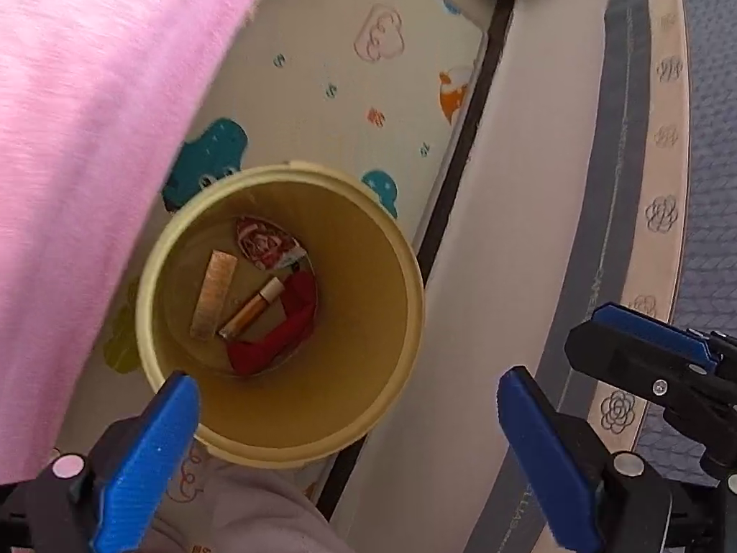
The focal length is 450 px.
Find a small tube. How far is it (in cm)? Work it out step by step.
Pixel: (272, 289)
Edges: (222, 339), (280, 281)
Span in the image = sqrt((280 - 222)**2 + (339 - 281)**2) = 82 px
Real span ~ 12.2 cm
Depth = focal length * real span / span in the image = 450 * 12.2 / 82 = 67.0 cm
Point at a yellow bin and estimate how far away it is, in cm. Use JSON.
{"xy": [244, 423], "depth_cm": 46.4}
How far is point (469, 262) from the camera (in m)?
0.652
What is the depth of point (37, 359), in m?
0.189
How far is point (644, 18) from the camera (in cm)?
44.9
